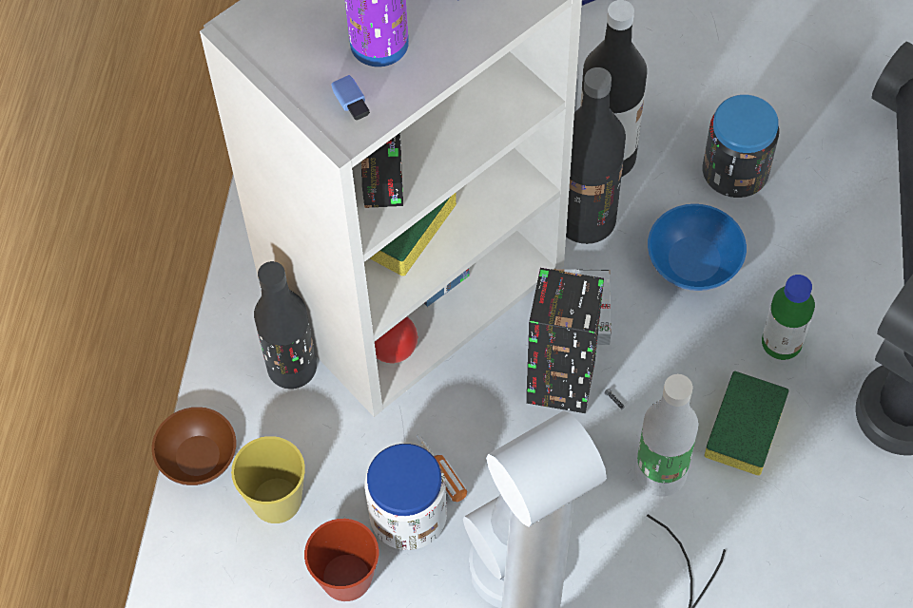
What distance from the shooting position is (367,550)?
2053mm

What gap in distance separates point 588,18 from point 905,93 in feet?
1.45

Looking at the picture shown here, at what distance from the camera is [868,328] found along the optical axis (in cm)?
221.6

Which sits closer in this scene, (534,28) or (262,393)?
(534,28)

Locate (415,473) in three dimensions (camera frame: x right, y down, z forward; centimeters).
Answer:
(-4.5, 18.6, 201.3)

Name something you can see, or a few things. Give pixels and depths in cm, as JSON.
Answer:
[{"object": "bowl", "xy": [194, 446], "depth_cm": 215.5}, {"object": "sponge", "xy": [746, 423], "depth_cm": 212.6}]

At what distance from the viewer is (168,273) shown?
266.3cm

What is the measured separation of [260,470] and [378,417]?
0.521 feet

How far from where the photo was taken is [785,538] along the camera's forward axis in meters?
2.09

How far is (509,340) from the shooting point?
7.274 ft

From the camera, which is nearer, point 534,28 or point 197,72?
point 534,28

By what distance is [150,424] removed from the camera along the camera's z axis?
267.0 centimetres

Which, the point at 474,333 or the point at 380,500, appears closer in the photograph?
the point at 380,500

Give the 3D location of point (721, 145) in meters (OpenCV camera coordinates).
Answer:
(0.322, -0.192, 2.225)

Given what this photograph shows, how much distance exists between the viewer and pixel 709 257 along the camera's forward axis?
7.419 feet

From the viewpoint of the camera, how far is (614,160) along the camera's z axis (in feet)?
6.97

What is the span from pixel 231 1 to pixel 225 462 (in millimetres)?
964

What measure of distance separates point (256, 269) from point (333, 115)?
496 mm
